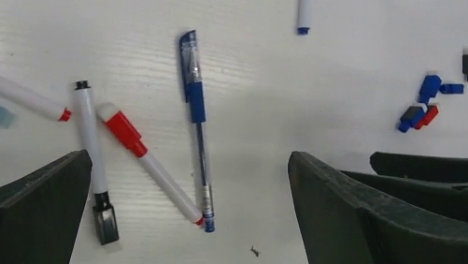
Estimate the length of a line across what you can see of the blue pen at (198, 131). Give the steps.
Real size ≈ 14.6 cm
Edges: (186, 33), (211, 231)
Size in pixels = √((211 - 186)² + (231 - 33)²) = 200 px
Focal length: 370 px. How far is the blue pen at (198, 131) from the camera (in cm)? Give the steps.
Distance from the camera = focal length · real size / size in pixels = 370 · 14.6 / 200 = 27.0 cm
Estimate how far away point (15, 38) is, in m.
0.209
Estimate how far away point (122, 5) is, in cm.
23.7
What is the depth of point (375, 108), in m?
0.363
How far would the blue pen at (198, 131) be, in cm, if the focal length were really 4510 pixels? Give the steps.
Distance from the camera = focal length · real size / size in pixels = 4510 · 14.6 / 200 = 329.2 cm
